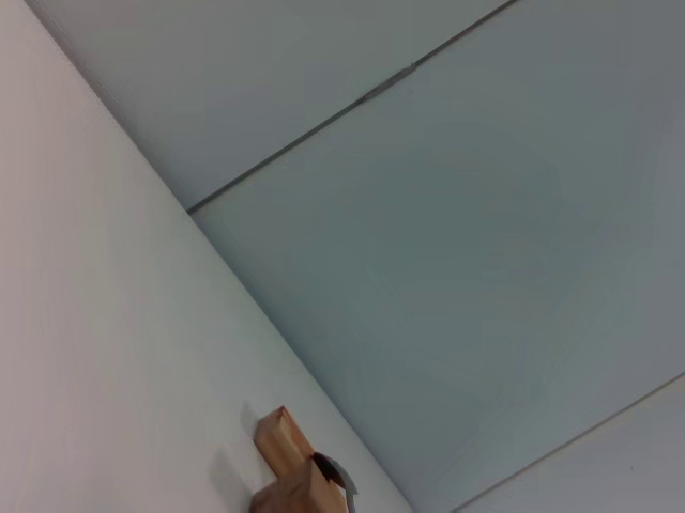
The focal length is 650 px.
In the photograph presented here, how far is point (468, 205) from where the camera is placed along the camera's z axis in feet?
1.751

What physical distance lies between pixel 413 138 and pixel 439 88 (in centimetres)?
4.1

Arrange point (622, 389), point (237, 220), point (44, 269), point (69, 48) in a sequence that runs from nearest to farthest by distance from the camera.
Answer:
point (44, 269) < point (69, 48) < point (237, 220) < point (622, 389)

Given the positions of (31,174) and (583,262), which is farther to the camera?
(583,262)

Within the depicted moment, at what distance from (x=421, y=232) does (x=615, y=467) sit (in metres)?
0.345

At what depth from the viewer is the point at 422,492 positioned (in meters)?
0.637

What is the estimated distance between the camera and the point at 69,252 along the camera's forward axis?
0.247 metres

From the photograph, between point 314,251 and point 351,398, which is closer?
point 314,251

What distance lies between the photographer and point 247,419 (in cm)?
32.7

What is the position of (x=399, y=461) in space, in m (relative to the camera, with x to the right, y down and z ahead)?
(0.061, 0.191, 0.618)

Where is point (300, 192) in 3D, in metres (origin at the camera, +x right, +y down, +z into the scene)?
(-0.027, -0.052, 0.506)

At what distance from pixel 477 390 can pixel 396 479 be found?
11.7cm

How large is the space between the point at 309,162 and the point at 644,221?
0.297m

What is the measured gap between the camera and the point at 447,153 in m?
0.515

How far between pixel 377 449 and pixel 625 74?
0.385 meters

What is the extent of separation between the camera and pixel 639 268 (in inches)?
22.99

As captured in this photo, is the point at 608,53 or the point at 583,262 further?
the point at 583,262

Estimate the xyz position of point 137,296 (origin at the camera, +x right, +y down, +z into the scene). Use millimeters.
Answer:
(-86, 16, 286)

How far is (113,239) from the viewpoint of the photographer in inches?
11.91

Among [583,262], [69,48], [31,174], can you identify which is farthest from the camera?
[583,262]

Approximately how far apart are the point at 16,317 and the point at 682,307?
58.9 centimetres

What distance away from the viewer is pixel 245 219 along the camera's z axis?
1.665ft

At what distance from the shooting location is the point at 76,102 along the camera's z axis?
0.389m
